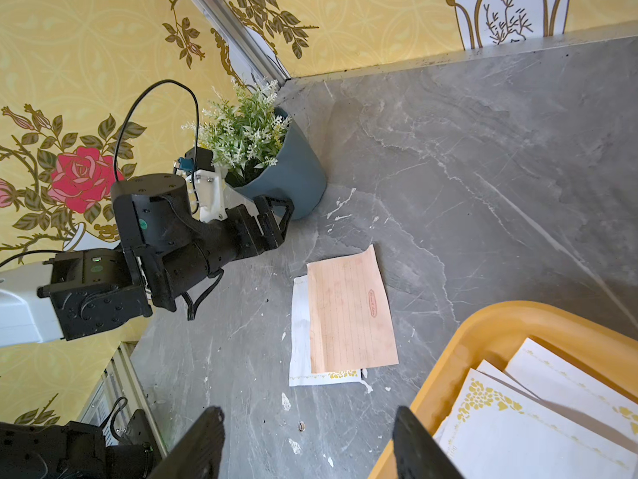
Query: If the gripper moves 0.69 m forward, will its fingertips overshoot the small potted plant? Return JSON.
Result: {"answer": true}
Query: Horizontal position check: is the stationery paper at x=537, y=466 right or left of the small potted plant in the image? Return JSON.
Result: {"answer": "right"}
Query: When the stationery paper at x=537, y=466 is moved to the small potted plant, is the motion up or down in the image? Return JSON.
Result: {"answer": "up"}
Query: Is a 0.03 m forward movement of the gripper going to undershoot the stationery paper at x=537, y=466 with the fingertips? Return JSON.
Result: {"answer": true}
